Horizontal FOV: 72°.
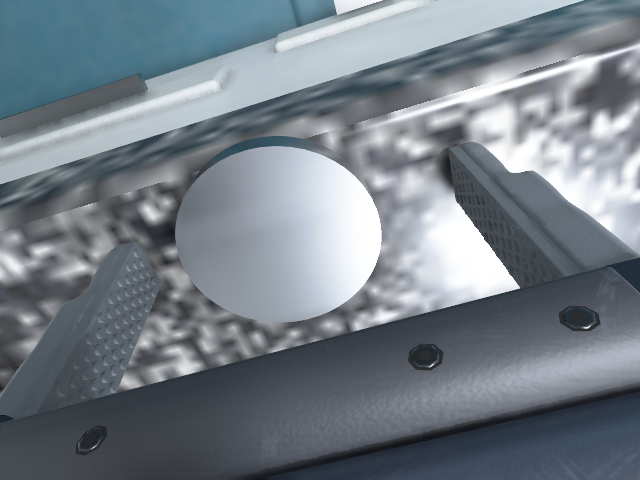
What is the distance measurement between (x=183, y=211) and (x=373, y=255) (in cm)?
6.6

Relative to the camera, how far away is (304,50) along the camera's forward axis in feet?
2.222

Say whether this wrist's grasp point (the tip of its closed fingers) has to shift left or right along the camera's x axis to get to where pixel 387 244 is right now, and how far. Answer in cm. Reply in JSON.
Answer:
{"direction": "right", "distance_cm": 3.4}

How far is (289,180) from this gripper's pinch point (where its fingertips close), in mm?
20

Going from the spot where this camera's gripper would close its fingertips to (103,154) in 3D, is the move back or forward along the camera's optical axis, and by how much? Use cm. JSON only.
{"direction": "forward", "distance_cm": 3.3}

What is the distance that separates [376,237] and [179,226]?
0.066 meters

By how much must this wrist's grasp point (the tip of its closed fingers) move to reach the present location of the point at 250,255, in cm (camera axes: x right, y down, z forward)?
(-1.5, 1.2, -0.2)

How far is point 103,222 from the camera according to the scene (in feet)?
0.509

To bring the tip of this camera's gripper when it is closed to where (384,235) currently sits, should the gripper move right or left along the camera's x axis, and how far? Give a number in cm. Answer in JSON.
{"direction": "right", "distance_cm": 3.3}

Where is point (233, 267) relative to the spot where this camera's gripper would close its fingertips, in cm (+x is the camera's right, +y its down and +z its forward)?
(-2.2, 1.7, 0.0)

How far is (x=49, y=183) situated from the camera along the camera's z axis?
0.173 m

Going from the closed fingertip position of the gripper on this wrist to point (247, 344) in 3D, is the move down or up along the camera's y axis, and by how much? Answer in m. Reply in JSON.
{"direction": "down", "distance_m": 0.052}

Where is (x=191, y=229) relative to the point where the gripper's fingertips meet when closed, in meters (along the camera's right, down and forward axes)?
(-0.034, 0.004, -0.009)

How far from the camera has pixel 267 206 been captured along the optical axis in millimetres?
144

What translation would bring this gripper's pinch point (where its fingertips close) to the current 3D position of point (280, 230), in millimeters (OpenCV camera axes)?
(-5, 4, -7)

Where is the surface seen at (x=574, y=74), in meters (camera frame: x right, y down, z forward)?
(0.079, -0.051, 0.138)

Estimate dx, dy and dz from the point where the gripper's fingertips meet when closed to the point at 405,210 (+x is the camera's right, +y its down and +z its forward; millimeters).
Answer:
(39, -4, 3)

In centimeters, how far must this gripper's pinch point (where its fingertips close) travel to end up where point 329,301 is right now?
3.4

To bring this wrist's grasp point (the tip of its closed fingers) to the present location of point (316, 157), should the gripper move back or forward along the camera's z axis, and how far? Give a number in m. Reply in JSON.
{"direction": "back", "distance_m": 0.019}

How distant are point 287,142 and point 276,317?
0.068 meters
